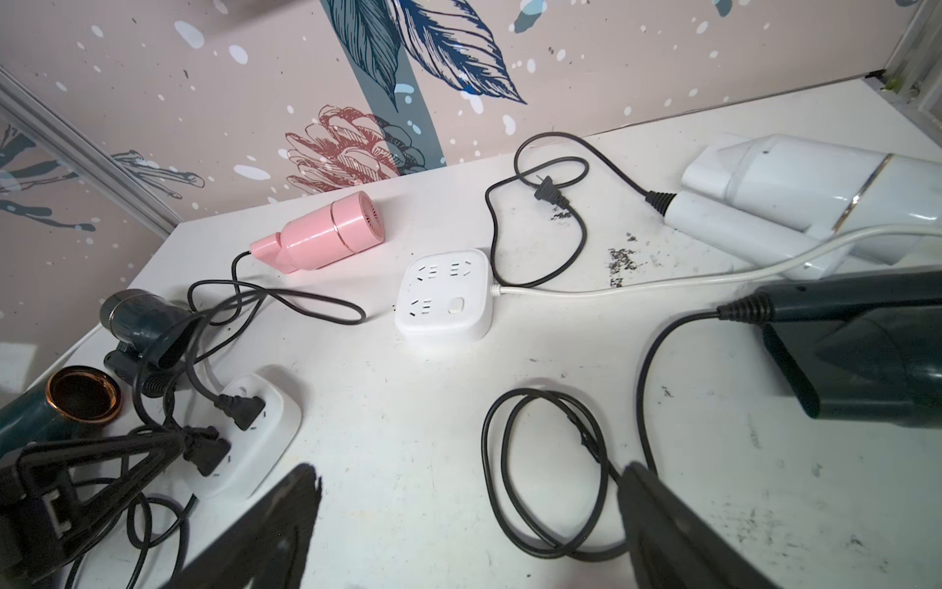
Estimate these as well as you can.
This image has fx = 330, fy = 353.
If this image is rotated 90 degrees counterclockwise, would the black plug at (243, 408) end up below or above the gripper? -> below
Which side of the image centre is crowded by the white power strip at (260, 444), right or left? -> left
Want the black plug closer to the image centre? Push it from which side, right or left? -> left
